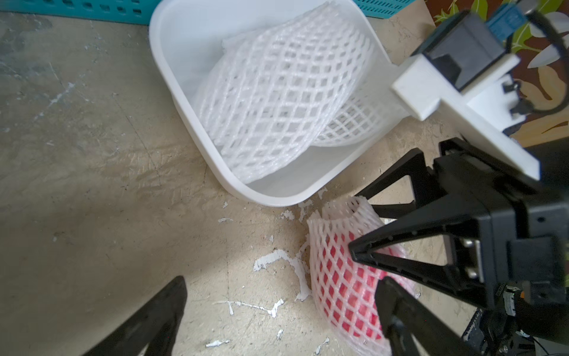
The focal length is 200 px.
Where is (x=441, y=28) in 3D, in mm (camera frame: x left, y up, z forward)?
(-87, 75, 109)

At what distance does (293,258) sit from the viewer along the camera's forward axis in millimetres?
200

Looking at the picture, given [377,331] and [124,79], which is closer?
[377,331]

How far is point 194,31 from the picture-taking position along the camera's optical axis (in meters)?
0.16

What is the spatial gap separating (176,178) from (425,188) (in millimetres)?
214

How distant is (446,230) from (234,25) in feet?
0.72

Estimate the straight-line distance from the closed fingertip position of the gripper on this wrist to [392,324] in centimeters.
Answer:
4.8

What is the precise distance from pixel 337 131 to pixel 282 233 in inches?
4.21

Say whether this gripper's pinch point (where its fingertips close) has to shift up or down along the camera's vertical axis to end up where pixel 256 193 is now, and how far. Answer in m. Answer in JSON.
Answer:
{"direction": "up", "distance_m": 0.040}

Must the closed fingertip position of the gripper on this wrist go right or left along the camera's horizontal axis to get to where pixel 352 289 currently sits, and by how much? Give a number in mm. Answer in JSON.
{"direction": "right", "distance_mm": 54}

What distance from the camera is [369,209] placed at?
18.4 centimetres

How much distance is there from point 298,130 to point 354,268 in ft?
0.37

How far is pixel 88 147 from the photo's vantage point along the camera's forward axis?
0.487 feet

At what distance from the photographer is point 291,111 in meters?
0.13

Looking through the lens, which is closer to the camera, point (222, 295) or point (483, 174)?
point (483, 174)

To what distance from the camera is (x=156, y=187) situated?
162mm

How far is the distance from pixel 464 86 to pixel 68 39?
0.919 feet

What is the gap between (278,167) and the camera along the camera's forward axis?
141mm

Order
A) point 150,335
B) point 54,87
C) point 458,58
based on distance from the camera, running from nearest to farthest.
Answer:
point 150,335
point 458,58
point 54,87

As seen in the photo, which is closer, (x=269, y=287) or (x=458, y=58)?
(x=458, y=58)

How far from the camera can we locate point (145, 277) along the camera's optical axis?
0.15m

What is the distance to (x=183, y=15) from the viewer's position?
0.462 feet

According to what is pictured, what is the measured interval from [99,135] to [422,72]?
224 millimetres

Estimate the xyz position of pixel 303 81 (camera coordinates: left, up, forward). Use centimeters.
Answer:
(-1.3, 5.7, 12.9)

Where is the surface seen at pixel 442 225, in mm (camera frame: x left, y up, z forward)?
(-90, -26, 113)

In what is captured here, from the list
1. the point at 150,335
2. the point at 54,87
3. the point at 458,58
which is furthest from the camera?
the point at 54,87

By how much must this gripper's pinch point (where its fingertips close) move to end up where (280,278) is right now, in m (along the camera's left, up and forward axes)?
(0.003, -0.041, 0.094)
